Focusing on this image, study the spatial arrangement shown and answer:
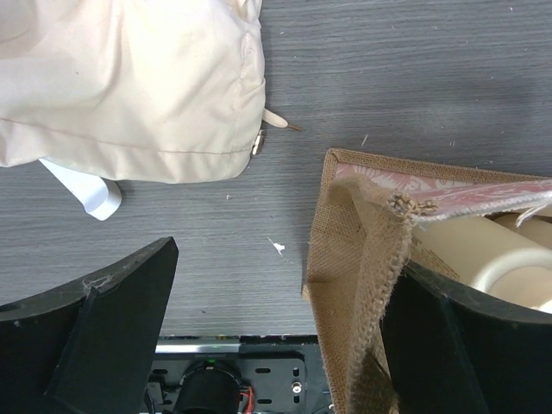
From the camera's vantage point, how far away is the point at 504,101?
0.956ft

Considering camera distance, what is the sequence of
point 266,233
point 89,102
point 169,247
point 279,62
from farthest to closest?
1. point 266,233
2. point 279,62
3. point 89,102
4. point 169,247

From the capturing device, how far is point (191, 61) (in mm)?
243

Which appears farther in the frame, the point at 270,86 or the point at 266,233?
the point at 266,233

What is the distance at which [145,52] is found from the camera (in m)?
0.234

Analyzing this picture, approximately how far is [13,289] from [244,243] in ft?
0.827

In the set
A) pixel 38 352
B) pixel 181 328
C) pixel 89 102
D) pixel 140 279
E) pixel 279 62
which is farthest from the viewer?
pixel 181 328

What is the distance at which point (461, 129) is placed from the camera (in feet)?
0.979

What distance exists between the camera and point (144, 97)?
24.7 centimetres

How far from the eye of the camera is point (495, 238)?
0.217m

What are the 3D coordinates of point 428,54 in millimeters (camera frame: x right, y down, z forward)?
(129, -130, 284)

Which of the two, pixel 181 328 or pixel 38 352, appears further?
pixel 181 328

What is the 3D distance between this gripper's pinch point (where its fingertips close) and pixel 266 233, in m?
0.180

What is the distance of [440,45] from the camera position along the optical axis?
281 millimetres

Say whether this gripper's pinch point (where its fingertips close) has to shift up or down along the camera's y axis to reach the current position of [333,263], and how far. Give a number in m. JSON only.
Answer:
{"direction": "down", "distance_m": 0.032}

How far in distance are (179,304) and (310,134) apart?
21.7 cm

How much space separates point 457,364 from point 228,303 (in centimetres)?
29.3

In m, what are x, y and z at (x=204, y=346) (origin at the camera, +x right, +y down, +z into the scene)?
(-0.077, 0.149, 0.362)

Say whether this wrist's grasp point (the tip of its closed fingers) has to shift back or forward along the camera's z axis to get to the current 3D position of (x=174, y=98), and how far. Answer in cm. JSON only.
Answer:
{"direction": "forward", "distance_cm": 10.4}

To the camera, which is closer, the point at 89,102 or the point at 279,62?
the point at 89,102

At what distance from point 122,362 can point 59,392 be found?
25 millimetres

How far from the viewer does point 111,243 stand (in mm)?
336

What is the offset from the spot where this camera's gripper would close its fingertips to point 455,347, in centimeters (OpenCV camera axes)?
(4.5, 1.6, -7.0)

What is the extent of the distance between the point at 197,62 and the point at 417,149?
0.662 feet

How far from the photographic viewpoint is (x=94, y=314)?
0.261 ft

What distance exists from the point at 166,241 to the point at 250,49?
18.2cm

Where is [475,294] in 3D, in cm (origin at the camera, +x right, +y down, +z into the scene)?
(5.4, 2.3, 9.0)
